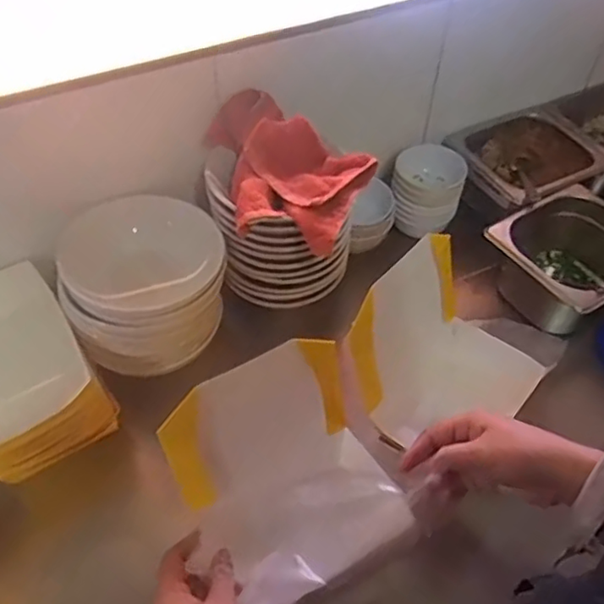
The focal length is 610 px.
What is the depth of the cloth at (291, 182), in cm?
63.2
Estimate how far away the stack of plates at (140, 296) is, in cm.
68.1
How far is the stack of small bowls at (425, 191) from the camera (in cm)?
83.2
